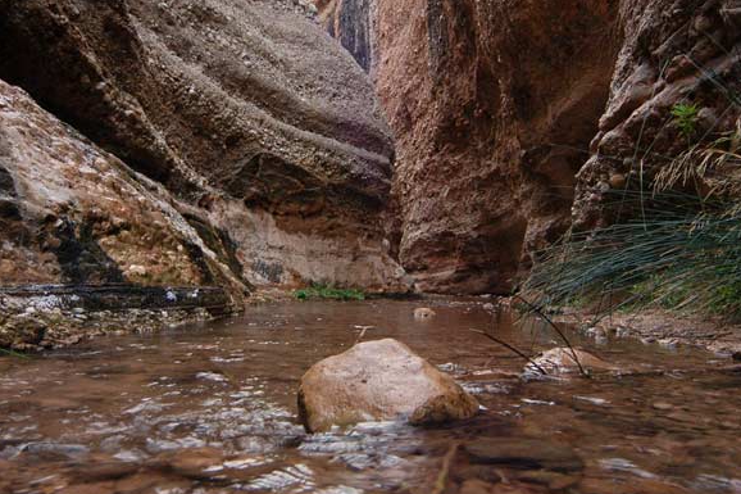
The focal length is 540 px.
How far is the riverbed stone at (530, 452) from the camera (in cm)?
97.7
